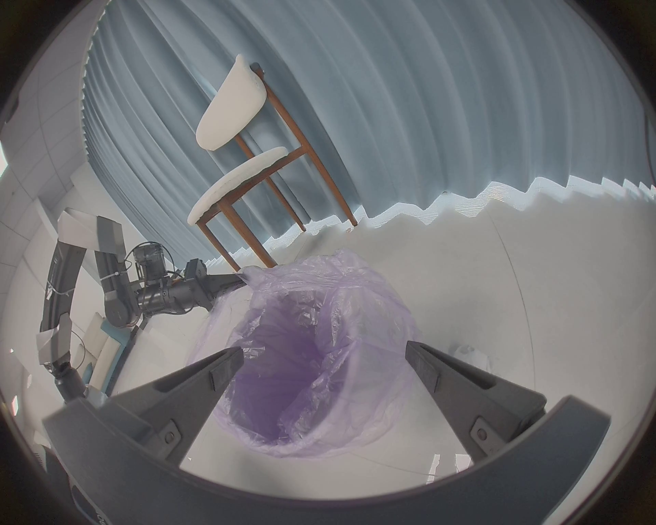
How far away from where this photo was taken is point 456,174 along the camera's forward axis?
0.472 meters

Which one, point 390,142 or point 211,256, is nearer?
point 390,142

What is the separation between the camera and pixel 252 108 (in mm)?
482

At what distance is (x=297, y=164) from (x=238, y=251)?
950mm

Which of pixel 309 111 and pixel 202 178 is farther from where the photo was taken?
pixel 202 178

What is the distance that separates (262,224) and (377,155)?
28.07 inches

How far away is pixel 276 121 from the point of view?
61.4 cm

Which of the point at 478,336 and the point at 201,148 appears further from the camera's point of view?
the point at 201,148

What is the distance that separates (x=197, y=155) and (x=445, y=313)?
1.251 m

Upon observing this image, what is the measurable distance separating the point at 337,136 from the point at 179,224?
1.582m

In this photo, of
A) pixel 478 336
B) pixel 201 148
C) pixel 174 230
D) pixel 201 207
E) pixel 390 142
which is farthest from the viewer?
pixel 174 230

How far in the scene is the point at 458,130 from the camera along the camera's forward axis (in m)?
0.358

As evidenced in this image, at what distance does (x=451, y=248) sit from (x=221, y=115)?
957mm

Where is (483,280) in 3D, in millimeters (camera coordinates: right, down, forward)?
(375, 41, 338)

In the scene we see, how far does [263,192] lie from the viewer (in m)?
0.893

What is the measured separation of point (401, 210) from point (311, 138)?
0.454 m

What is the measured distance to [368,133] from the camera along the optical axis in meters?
0.526

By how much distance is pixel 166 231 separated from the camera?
150.4 cm

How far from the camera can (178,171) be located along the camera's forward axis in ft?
2.710

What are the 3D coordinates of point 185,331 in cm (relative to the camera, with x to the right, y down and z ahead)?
(-95.2, 45.5, 94.0)

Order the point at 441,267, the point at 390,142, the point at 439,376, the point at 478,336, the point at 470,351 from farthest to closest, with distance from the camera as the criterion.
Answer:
the point at 390,142
the point at 441,267
the point at 478,336
the point at 470,351
the point at 439,376

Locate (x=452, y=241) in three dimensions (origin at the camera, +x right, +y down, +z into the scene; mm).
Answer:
(375, -65, 462)

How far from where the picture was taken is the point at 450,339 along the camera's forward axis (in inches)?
11.94
